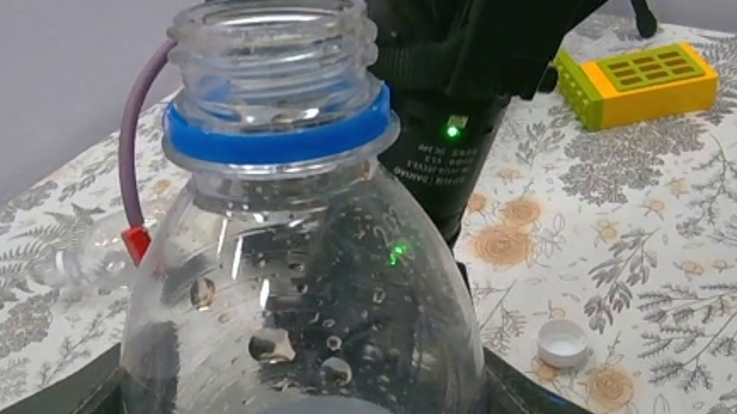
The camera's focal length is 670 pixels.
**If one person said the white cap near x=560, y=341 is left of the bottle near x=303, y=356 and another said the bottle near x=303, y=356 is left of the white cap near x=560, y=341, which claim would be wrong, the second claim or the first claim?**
The first claim.

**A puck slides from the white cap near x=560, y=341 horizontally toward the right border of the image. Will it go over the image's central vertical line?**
No.

